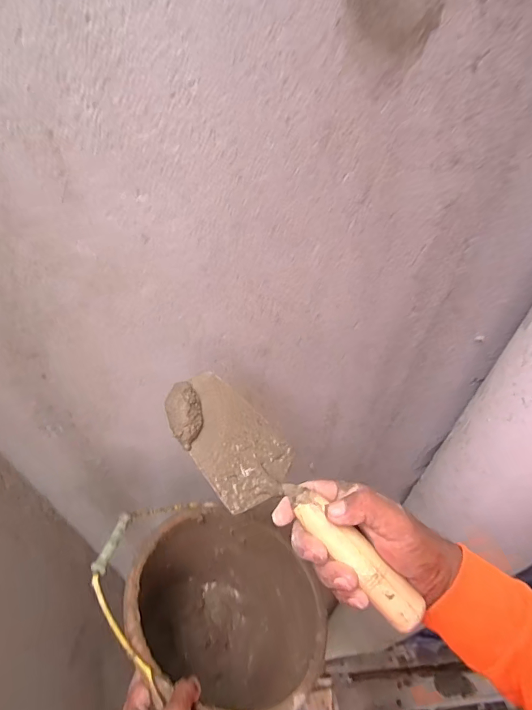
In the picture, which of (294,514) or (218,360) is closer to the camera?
(294,514)

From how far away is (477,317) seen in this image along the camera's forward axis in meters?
0.53

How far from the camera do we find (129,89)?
0.992 ft

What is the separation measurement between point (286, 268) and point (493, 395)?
0.32 meters

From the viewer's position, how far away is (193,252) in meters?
0.41

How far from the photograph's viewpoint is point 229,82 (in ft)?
1.00

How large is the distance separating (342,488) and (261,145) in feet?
1.03

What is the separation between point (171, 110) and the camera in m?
0.32

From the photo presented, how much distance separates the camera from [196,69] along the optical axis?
0.978ft

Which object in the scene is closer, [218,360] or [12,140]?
[12,140]

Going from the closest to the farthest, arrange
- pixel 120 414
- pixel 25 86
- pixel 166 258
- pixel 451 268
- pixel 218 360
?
pixel 25 86, pixel 166 258, pixel 451 268, pixel 218 360, pixel 120 414

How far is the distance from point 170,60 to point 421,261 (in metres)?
0.31

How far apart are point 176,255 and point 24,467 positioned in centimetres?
53.4

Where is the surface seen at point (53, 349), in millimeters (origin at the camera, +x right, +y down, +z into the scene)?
(-265, -7, 490)

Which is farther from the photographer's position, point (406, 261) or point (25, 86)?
point (406, 261)

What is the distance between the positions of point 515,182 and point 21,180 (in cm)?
46.3

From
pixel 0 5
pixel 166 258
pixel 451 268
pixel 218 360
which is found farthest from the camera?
pixel 218 360

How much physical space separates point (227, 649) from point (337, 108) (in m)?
0.78

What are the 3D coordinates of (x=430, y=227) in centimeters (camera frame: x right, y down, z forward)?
(17.5, -13.5, 41.7)

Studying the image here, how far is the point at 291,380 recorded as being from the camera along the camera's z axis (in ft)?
1.91

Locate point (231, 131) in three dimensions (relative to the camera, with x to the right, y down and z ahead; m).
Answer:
(-0.029, -0.189, 0.332)

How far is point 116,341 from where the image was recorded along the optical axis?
1.614ft

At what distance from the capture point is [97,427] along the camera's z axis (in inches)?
24.05
